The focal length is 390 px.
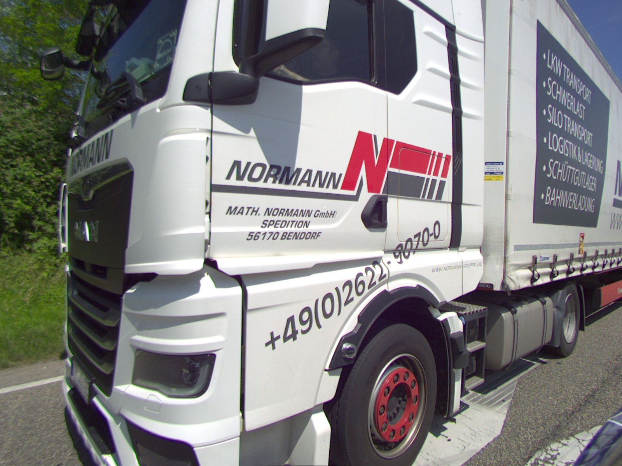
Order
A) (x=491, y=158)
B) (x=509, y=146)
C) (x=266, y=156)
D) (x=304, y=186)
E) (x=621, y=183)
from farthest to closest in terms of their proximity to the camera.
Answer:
1. (x=621, y=183)
2. (x=509, y=146)
3. (x=491, y=158)
4. (x=266, y=156)
5. (x=304, y=186)

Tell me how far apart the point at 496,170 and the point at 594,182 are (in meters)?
2.39

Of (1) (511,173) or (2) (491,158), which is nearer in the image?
(2) (491,158)

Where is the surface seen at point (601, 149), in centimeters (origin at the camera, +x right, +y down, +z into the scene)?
(385, -107, 512)

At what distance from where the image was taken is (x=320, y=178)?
70.4 inches

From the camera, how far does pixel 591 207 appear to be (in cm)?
483

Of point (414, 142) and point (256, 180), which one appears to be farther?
point (414, 142)

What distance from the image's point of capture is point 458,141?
284 cm

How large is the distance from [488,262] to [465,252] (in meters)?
0.32

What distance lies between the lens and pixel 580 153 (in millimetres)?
4367

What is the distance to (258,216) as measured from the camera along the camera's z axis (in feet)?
6.52

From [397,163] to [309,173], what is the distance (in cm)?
49

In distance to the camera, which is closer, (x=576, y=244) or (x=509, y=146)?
(x=509, y=146)

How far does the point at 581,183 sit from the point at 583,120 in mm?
709

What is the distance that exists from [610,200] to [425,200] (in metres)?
4.62

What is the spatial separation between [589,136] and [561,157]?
1.15m

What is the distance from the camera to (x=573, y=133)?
167 inches

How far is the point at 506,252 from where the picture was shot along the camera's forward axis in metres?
3.41

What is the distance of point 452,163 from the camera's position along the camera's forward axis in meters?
2.78

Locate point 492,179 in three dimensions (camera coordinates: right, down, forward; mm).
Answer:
(1502, -426, 3197)

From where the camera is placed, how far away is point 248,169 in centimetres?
188

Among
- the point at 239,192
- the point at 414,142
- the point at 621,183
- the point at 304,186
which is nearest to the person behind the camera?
the point at 304,186

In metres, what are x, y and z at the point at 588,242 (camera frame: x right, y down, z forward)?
(3.70, 0.12, 5.16)
